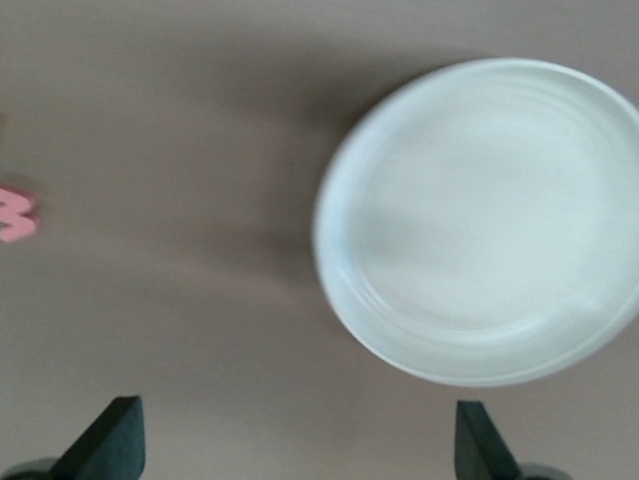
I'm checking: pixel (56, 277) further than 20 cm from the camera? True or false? true
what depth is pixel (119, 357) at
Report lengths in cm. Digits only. 37.2
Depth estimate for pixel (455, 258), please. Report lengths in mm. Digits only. 320
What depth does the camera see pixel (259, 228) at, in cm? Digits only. 32.6
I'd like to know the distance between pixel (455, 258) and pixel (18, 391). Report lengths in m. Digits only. 0.321
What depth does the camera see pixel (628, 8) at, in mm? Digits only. 263
